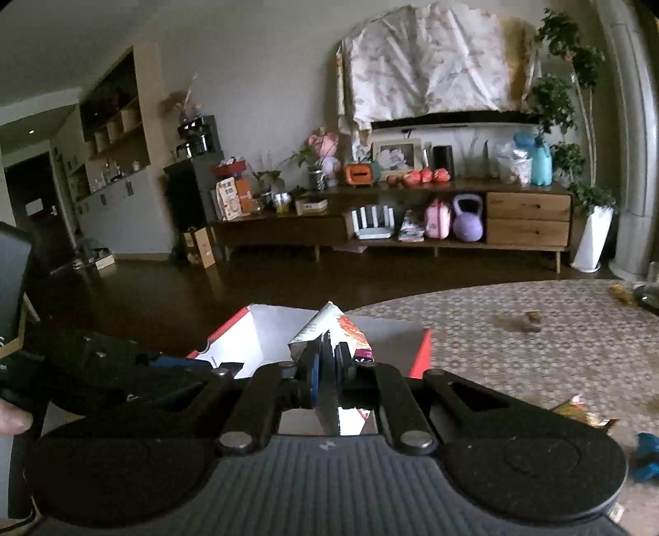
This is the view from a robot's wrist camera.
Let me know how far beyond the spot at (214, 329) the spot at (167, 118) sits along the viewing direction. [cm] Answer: 74
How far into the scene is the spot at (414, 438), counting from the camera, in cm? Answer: 5
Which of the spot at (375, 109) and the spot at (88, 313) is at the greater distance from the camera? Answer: spot at (88, 313)
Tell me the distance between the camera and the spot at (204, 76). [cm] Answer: 213
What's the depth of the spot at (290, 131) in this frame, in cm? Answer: 211
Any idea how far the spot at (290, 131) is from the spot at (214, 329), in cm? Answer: 149
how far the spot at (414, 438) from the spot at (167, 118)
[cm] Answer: 314
